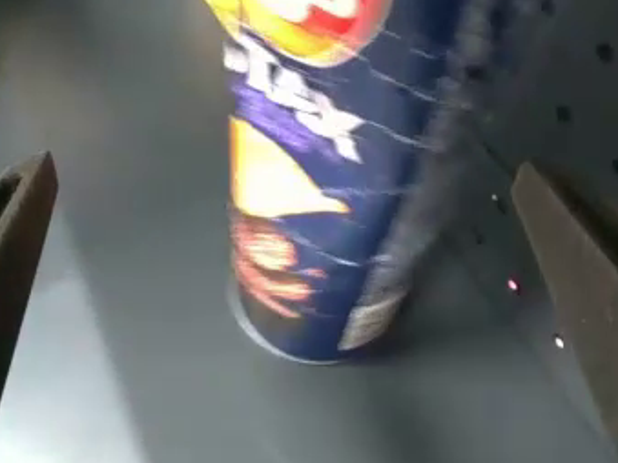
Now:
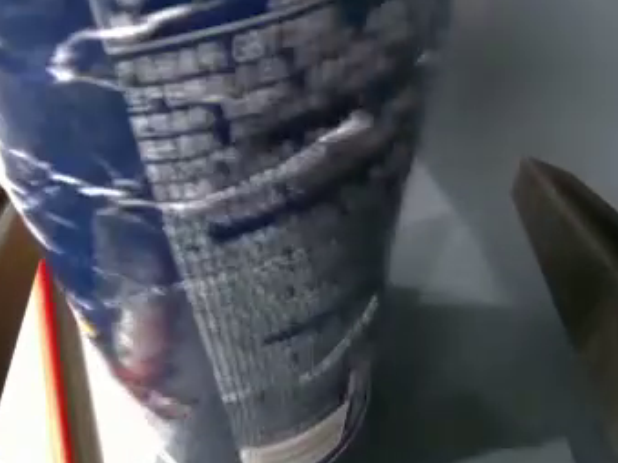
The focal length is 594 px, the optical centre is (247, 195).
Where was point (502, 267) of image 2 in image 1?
[160, 442]
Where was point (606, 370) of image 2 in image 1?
on the gripper
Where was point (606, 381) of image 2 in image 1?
on the gripper
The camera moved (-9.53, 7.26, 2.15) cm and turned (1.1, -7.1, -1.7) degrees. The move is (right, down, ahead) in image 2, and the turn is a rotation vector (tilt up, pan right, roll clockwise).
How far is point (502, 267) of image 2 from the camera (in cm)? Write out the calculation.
In image 1: (160, 442)
Lens distortion: small
Without the rotation = (160, 442) rotated by (-1.1, 7.1, 1.7) degrees = (226, 451)
Disparity in x = 226 - 502 = -276 px
Pixels from centre = 226 - 247 = -21 px
Depth = (focal length * move right - pixels from centre * move ahead) / disparity = (594 * (-9.53) - (-21) * 2.15) / (-276) = (-5660.82 - (-45.15)) / (-276) = -5615.67 / (-276) = 20.3 cm
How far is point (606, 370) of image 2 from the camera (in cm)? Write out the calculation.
In image 1: it moves with the camera, so can't triangulate
Estimated depth: about 9.1 cm
